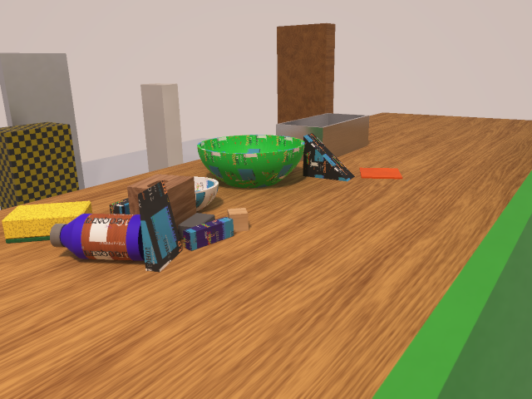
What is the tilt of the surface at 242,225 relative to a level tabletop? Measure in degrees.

90 degrees

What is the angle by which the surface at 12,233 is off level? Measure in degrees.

87 degrees

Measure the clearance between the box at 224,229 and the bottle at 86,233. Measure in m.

0.036 m

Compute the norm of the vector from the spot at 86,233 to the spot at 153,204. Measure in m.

0.088 m

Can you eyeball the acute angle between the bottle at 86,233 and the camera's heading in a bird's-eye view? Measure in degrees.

83 degrees

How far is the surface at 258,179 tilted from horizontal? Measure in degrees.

46 degrees

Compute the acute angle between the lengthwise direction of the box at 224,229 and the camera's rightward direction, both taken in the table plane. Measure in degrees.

44 degrees

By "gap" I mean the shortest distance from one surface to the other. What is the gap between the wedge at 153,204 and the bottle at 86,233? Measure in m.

0.009 m

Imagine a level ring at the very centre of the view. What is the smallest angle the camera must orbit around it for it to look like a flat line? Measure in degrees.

17 degrees

